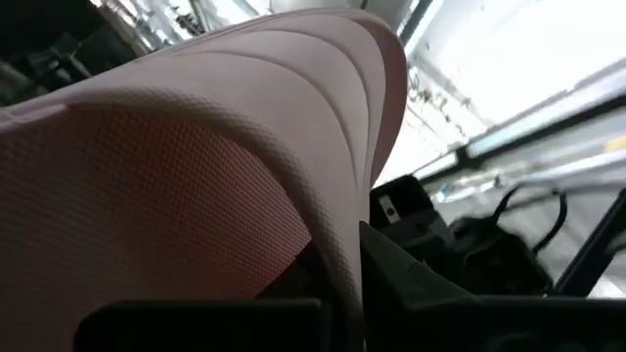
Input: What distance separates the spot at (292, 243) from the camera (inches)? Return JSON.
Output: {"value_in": 5.4}
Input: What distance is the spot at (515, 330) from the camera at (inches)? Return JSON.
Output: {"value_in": 1.4}
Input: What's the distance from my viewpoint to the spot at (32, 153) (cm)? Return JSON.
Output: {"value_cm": 7.6}
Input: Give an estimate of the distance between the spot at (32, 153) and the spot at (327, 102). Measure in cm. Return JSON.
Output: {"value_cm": 7.4}
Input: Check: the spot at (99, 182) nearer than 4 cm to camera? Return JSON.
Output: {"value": false}
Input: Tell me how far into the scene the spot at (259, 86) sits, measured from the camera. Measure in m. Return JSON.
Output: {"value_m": 0.072}
